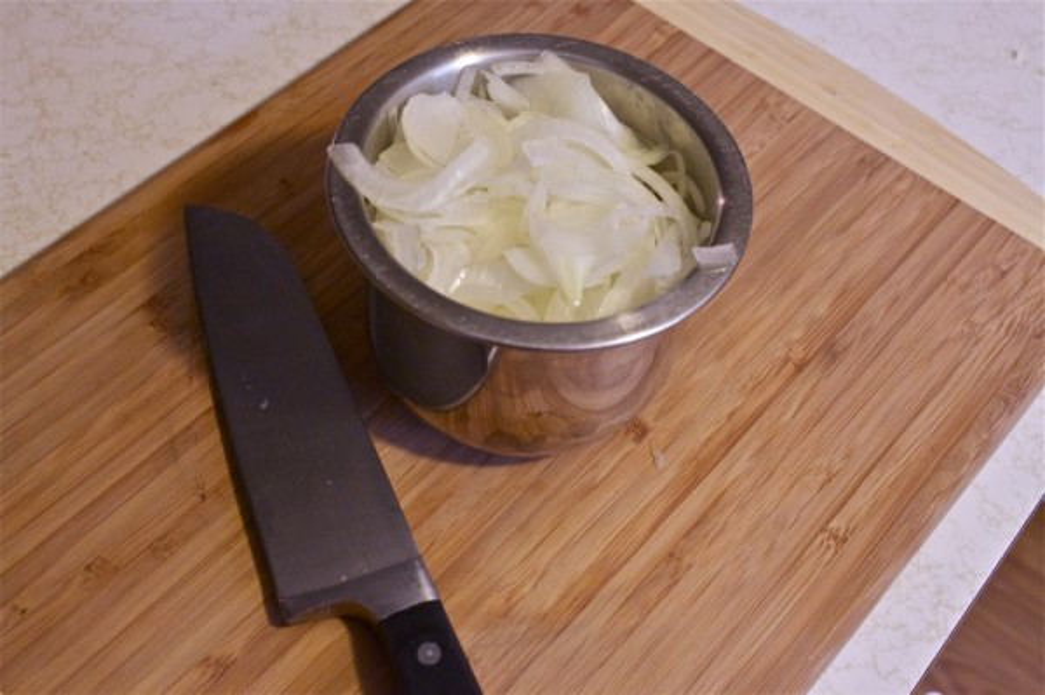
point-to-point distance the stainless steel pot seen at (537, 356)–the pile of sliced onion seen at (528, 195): 6 cm.
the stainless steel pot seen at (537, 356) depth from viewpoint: 52 cm.
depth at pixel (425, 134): 57 cm.
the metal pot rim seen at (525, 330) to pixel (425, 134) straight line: 9 cm.
